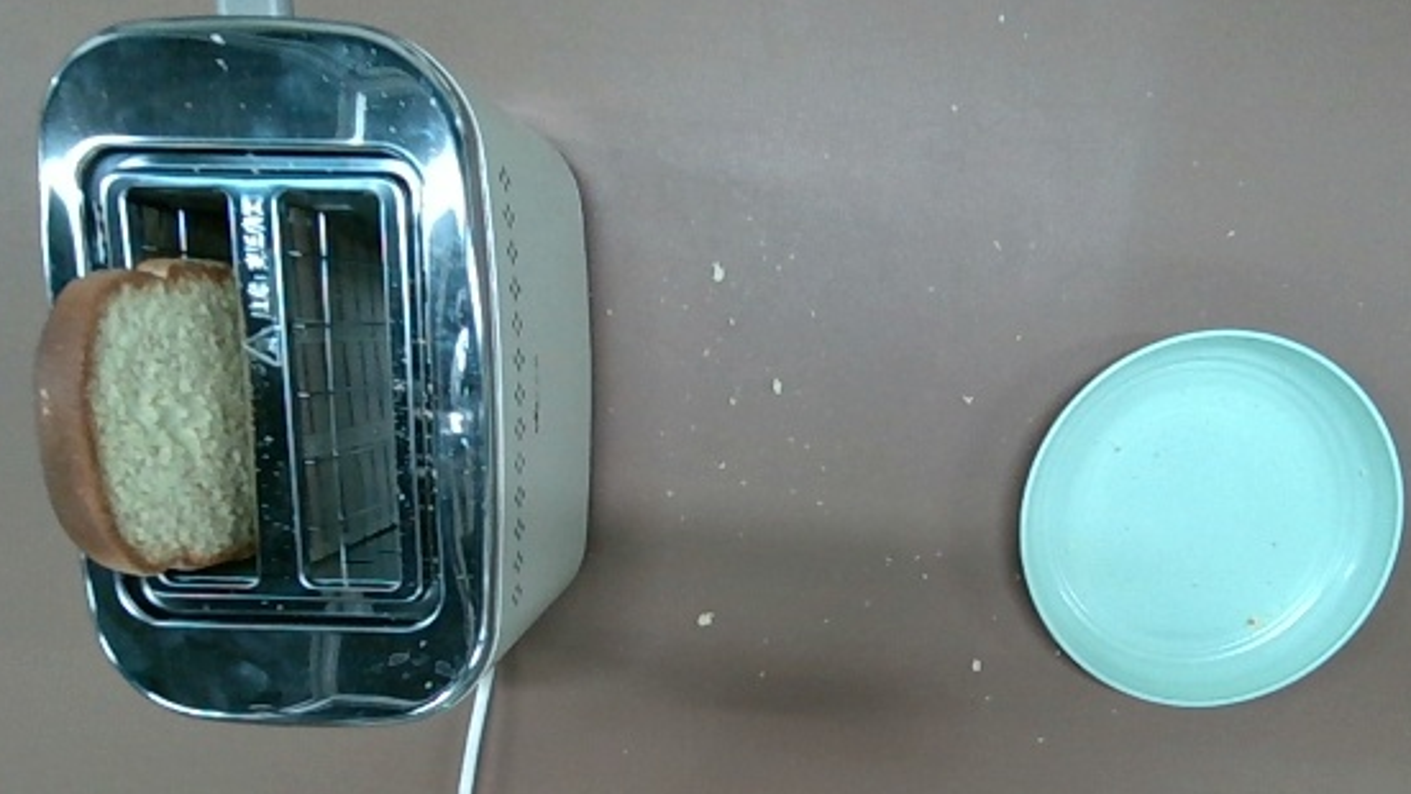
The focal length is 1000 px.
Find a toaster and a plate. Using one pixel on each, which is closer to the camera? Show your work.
Toaster: pixel (400, 226), depth ≈ 33.0 cm
Plate: pixel (1212, 500), depth ≈ 52.1 cm
Depths: 33.0 < 52.1
Closer: toaster
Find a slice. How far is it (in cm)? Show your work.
Pixel: (144, 367)
Edge pixels: (130, 270), (160, 573)
Span in the image = √((160 − 130)² + (573 − 270)²) = 304 px
Real span ≈ 9.9 cm
Depth = focal length × real span / span in the image = 1000 × 9.9 / 304 = 32.6 cm
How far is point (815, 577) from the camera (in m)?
0.537
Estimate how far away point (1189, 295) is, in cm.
50.8
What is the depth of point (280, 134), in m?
0.323
